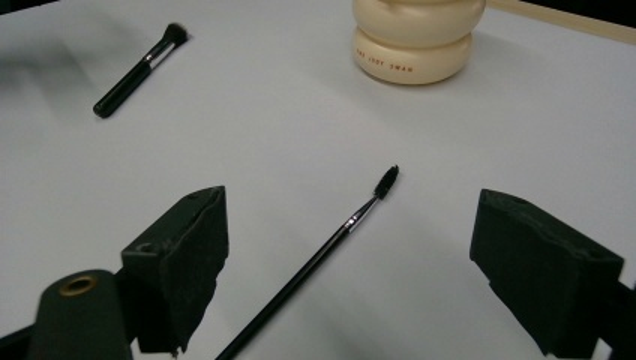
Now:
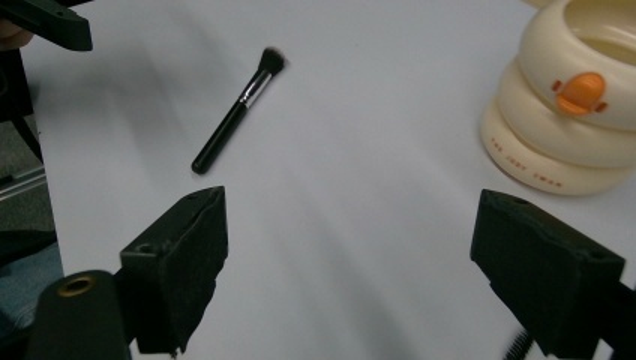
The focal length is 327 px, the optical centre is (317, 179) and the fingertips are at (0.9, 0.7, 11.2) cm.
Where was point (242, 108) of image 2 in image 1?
[146, 67]
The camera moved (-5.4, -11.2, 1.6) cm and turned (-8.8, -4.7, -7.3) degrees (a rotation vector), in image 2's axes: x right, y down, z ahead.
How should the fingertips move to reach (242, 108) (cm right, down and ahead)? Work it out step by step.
In image 1: (146, 67)
Lens distortion: small
Corrected for the turn = (146, 67) rotated by (8.8, 4.7, 7.3) degrees = (187, -7)
Disparity in y = -7 − 108 = -115 px
Pixels from centre = -7 − 179 = -186 px
Depth = (focal length × move down − pixels from centre × move ahead) / disparity = (327 × (-11.2) − (-186) × 1.6) / (-115) = (-3662.4 − (-297.6)) / (-115) = -3364.8 / (-115) = 29.3 cm
Right of the camera = (x − centre x) × depth / focal length = (242 − 317) × 29.3 / 327 = -6.7 cm
Down from the camera = (y − centre y) × depth / focal length = (108 − 179) × 29.3 / 327 = -6.4 cm
From the fingertips = (right, down, depth) − fingertips = (-6.7, -6.4, 29.3) − (0.9, 0.7, 11.2) = (-7.6, -7.1, 18.1) cm
Between the fingers? no
